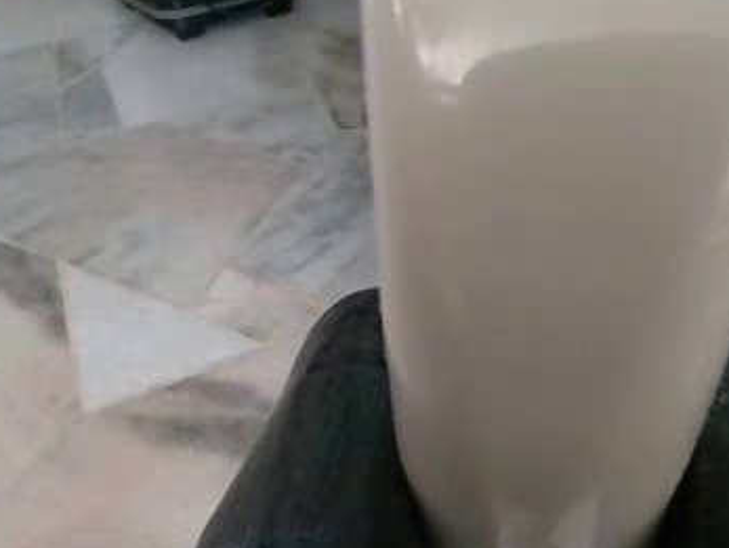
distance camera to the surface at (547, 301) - 2.8 inches
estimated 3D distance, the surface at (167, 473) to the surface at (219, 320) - 8.6 inches
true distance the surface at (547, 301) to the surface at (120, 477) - 35.8 inches
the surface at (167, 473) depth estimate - 35.9 inches
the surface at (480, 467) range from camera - 2.3 inches
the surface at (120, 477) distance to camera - 35.9 inches
